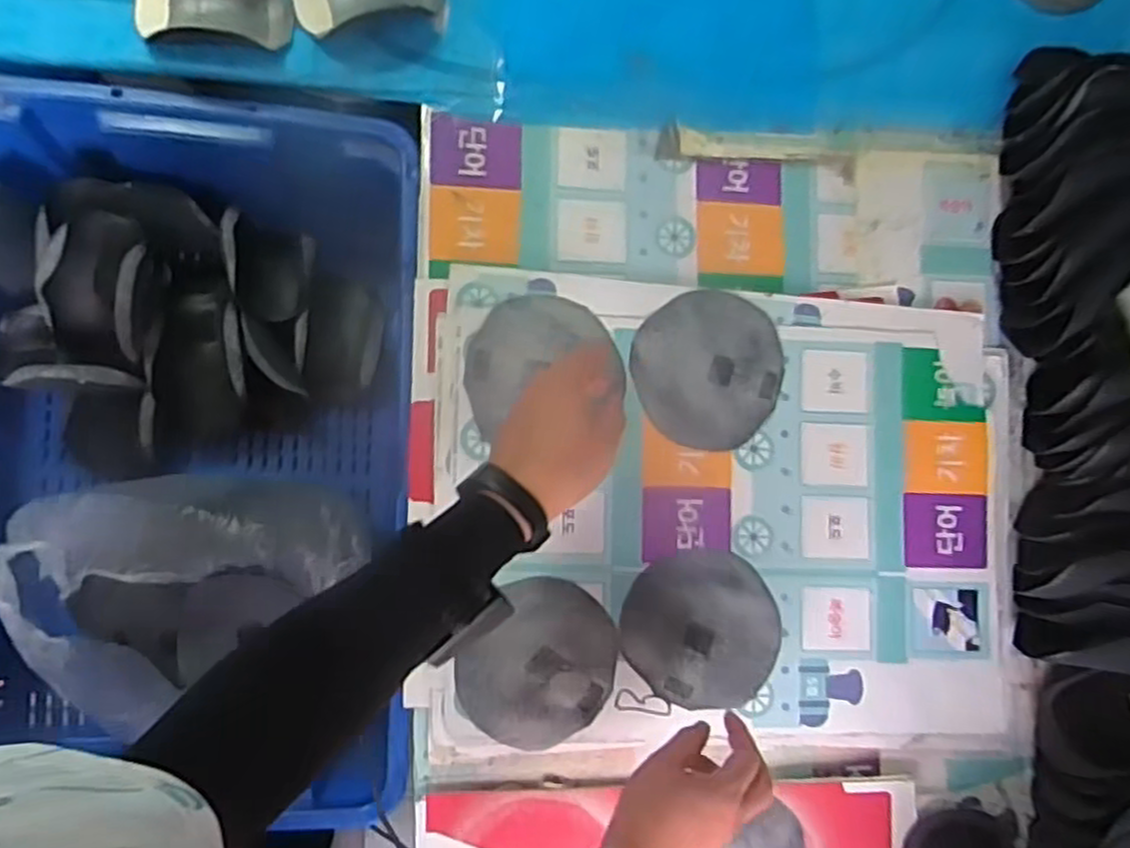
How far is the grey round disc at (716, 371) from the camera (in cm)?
72.2
